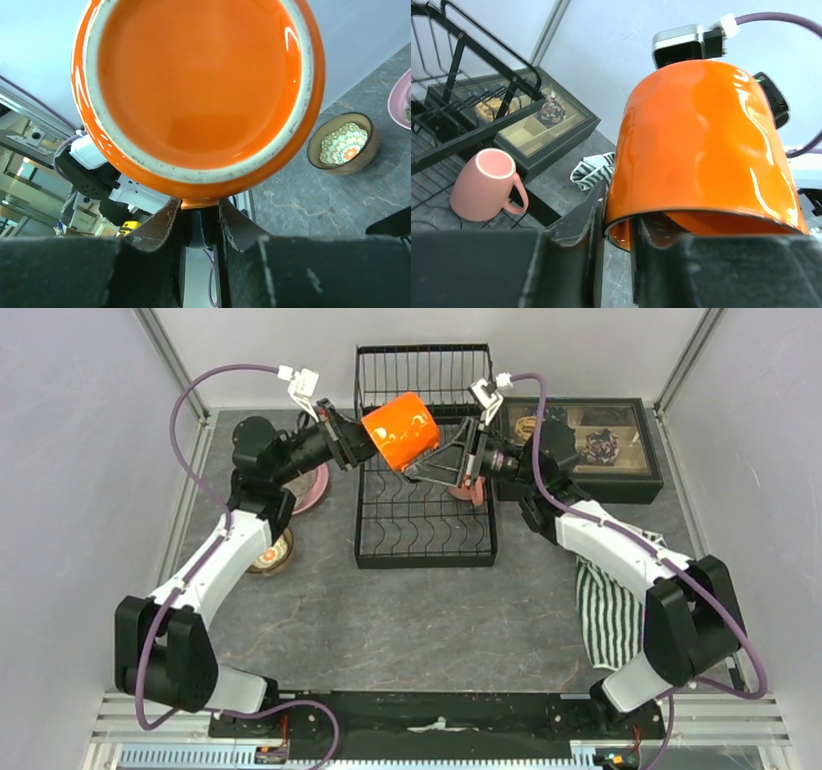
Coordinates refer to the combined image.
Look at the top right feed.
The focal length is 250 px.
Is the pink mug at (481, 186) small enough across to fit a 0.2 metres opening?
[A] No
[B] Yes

B

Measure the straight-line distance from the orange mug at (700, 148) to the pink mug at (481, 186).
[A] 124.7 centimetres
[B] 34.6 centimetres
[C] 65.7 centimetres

B

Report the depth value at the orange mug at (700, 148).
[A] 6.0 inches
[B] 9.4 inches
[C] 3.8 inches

C

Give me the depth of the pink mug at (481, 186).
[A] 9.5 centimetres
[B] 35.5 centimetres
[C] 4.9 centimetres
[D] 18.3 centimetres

B

